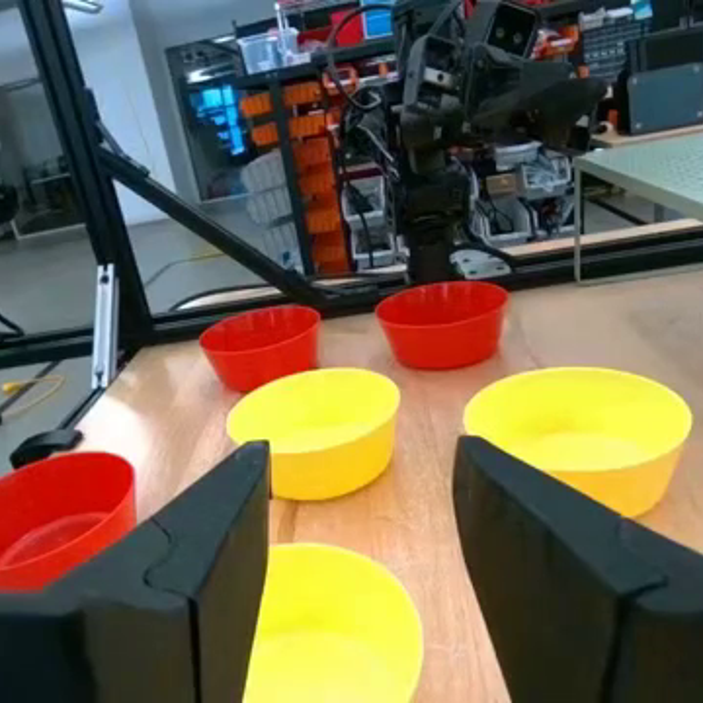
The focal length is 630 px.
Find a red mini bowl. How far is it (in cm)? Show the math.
Pixel: (438, 330)
Opposite edges: (381, 325), (500, 325)
Apparent span = 500 - 381 = 119 px
True span ≈ 10.1 cm
Distance from the camera = focal length × true span / apparent span = 630 × 10.1 / 119 = 53.5 cm
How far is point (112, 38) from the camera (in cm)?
464.7
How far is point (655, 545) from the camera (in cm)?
6.7
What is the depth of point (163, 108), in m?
4.784
